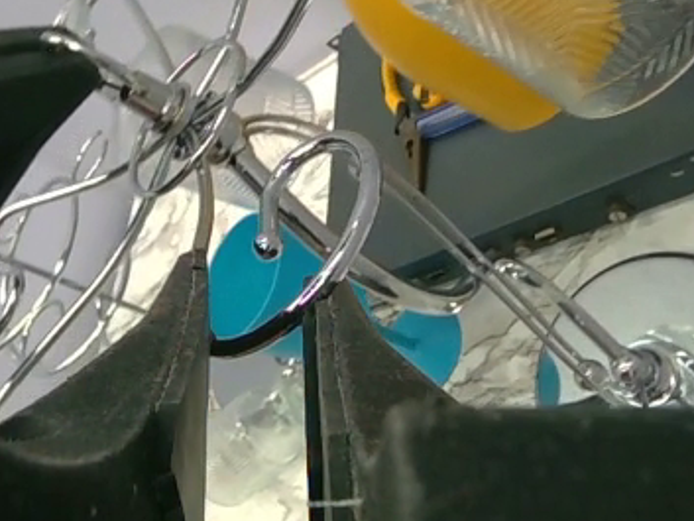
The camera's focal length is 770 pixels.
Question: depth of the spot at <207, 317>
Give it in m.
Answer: 0.114 m

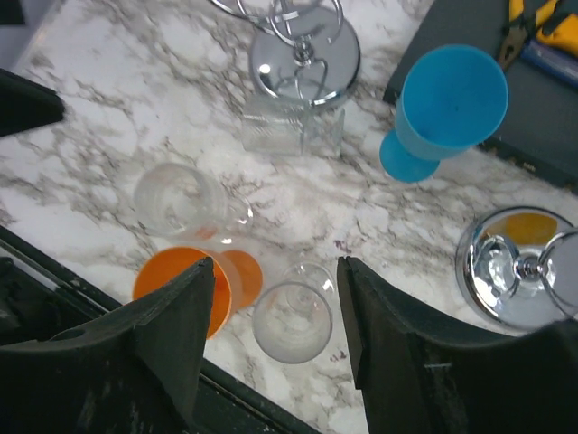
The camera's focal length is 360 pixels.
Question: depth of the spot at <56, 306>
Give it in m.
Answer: 0.458 m

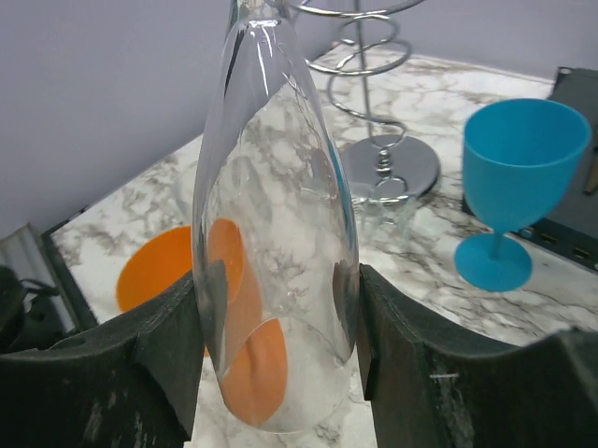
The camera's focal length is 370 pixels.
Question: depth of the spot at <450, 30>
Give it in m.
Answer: 0.648 m

